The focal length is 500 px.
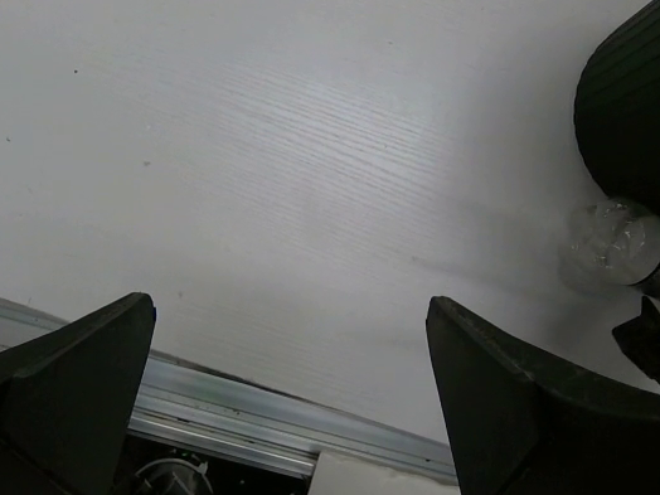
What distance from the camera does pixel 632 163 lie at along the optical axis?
1.232 ft

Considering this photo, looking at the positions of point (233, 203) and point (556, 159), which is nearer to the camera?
point (233, 203)

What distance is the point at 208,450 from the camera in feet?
1.239

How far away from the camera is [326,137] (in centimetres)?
39.4

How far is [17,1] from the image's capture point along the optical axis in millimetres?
367

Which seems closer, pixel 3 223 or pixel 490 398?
pixel 490 398

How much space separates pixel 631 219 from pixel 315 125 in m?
0.242

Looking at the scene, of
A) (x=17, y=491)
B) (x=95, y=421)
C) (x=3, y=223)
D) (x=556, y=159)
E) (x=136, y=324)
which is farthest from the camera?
(x=556, y=159)

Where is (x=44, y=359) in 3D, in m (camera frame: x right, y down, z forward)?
(-0.054, 0.021, 0.091)

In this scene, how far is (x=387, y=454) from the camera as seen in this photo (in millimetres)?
394

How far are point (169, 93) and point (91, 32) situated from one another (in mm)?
77

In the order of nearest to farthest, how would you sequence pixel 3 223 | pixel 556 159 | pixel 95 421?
1. pixel 95 421
2. pixel 3 223
3. pixel 556 159

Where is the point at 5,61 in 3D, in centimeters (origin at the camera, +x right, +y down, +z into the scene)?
(-24.9, -14.3, 36.5)

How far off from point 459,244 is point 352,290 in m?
0.095

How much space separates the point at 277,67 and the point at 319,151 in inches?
2.94

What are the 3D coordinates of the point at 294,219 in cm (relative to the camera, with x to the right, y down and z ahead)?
(-2.9, -2.2, 38.9)

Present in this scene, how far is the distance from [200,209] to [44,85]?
0.154m

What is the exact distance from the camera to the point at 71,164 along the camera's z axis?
0.369 m

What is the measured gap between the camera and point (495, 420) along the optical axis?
9.7 centimetres

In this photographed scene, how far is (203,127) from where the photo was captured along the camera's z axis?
383mm

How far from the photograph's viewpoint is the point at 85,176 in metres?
0.370

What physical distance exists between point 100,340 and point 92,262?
0.288 meters

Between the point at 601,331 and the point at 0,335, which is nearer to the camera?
the point at 0,335
